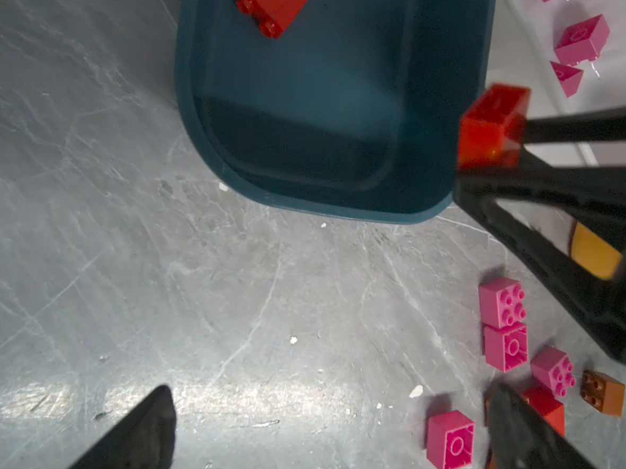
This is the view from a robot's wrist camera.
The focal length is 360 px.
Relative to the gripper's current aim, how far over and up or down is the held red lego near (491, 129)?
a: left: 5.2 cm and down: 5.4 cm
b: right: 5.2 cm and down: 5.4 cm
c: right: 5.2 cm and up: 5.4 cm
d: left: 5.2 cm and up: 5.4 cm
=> c
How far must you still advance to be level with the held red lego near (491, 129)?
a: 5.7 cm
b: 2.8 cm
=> a
